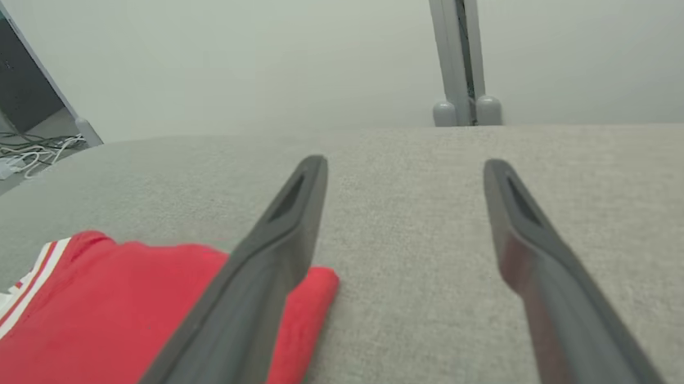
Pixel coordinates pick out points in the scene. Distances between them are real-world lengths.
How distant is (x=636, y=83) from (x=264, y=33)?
0.593 meters

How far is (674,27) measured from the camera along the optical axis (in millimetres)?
427

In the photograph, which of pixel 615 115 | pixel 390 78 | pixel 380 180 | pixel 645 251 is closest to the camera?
pixel 645 251

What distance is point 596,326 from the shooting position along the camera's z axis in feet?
0.199

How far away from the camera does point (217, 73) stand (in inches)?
31.62

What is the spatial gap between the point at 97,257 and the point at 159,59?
676 mm

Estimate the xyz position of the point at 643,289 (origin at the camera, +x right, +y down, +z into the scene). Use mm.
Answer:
(138, 47, 170)

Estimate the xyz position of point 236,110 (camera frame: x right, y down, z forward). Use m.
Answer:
(-0.210, -0.167, 0.844)

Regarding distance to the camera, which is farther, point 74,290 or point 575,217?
point 74,290

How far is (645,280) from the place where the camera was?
0.173 metres

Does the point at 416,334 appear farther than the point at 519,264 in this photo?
Yes

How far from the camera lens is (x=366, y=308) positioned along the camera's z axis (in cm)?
21.5

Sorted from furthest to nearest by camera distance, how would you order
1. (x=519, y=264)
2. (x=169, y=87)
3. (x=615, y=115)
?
(x=169, y=87), (x=615, y=115), (x=519, y=264)

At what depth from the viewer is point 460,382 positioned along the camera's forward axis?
0.170 meters

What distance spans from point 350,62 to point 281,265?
24.41 inches

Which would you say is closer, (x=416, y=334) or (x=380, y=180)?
(x=416, y=334)

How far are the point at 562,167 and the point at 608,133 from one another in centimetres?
6.3

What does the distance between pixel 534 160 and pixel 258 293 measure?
0.820 ft

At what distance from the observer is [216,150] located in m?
0.462

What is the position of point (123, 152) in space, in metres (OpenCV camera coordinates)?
(-0.269, -0.052, 0.545)

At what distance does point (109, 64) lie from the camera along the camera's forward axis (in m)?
0.920

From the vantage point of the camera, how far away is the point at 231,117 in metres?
0.865

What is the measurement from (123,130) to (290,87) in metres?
0.538
